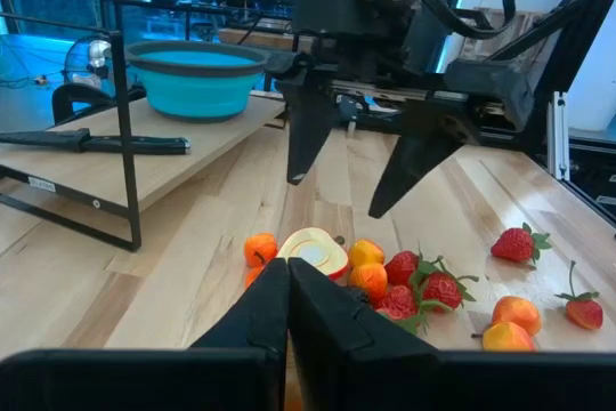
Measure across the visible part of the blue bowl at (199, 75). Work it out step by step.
Actual span ≈ 15.2 cm
Edge pixels: (138, 76), (254, 85)
Span in the image = sqrt((254 - 138)^2 + (85 - 76)^2) = 116 px
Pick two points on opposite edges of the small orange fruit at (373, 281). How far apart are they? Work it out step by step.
Actual span ≈ 3.0 cm
Edge pixels: (357, 267), (386, 293)
Span in the image = sqrt((386 - 357)^2 + (293 - 267)^2) = 39 px
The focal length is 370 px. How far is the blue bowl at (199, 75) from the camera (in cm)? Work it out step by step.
Depth = focal length * actual span / span in the image = 370 * 15.2 / 116 = 48.5 cm
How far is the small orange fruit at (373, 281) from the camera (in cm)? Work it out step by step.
Depth = focal length * actual span / span in the image = 370 * 3.0 / 39 = 28.5 cm
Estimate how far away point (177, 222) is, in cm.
38.4
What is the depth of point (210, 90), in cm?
46.8
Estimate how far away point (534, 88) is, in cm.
62.4
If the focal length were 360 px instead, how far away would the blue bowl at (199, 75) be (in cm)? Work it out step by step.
Depth = focal length * actual span / span in the image = 360 * 15.2 / 116 = 47.2 cm
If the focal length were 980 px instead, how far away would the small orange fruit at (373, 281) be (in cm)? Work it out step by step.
Depth = focal length * actual span / span in the image = 980 * 3.0 / 39 = 75.4 cm
